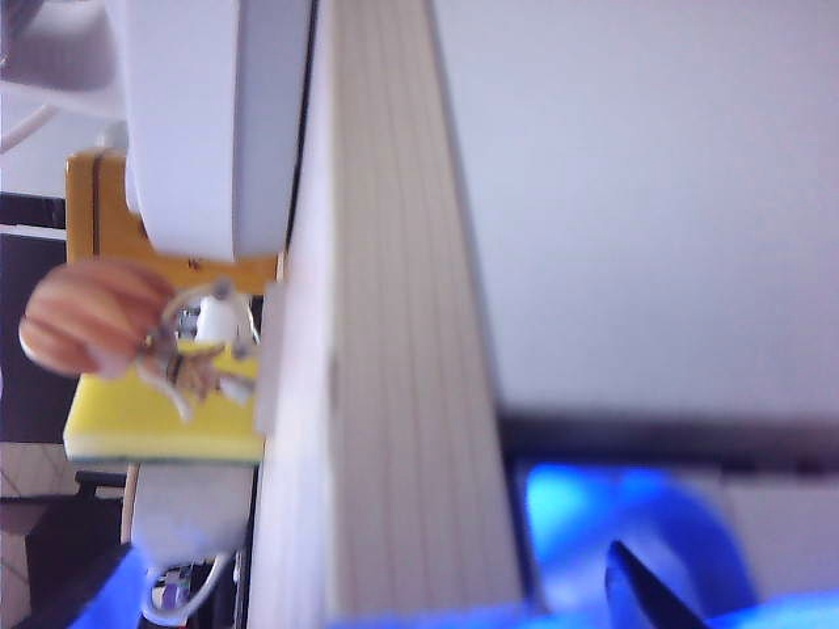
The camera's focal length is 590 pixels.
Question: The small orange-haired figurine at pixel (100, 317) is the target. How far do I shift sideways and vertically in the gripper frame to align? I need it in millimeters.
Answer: Left 117 mm, then down 38 mm.

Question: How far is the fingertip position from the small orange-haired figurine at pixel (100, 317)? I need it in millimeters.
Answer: Approximately 177 mm.

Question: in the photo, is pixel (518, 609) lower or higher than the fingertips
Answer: Lower.

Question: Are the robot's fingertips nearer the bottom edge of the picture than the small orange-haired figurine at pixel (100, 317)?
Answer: Yes.

